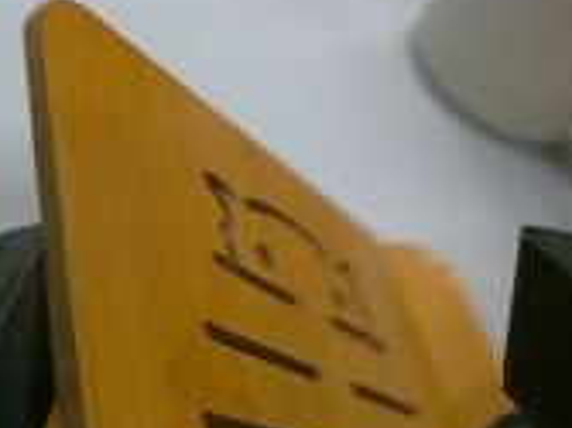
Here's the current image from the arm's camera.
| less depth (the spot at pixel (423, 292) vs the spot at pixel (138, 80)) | The spot at pixel (138, 80) |
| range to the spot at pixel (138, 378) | 8.1 cm |
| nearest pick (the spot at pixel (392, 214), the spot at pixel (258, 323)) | The spot at pixel (258, 323) |
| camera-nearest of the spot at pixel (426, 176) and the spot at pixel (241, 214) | The spot at pixel (241, 214) |
